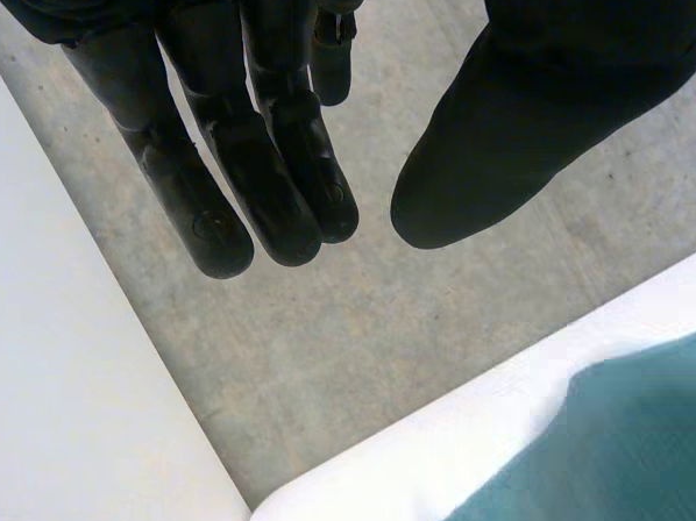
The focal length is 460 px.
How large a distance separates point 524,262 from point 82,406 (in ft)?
1.829

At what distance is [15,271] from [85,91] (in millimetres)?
308

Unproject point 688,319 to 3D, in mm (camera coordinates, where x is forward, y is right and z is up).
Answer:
(487, 365, -63)

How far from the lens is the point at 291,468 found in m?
0.632

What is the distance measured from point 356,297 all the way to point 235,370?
197mm

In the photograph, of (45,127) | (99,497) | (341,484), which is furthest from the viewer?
(45,127)

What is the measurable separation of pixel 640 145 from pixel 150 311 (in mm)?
721

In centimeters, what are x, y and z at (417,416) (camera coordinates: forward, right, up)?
(61.3, 9.4, -21.2)

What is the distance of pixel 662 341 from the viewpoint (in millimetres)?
471

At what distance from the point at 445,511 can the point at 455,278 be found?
316 mm

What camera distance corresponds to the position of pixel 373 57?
63.1 cm

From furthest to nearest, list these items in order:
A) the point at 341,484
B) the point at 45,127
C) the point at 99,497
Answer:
the point at 45,127 > the point at 341,484 > the point at 99,497

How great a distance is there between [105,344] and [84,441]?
0.136m

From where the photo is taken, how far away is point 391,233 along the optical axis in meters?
0.633

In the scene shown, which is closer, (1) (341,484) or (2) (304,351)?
(1) (341,484)

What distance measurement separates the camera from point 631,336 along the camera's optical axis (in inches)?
20.34

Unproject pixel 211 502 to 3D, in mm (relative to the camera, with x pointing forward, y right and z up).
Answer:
(534, -163, -290)

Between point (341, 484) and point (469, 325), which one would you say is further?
point (469, 325)

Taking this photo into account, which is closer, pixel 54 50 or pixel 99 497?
pixel 99 497

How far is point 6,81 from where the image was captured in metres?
0.618

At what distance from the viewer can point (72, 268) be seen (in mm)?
530

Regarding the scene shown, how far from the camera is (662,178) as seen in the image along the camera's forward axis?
0.642 metres

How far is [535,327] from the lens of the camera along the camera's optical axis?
63.8 centimetres
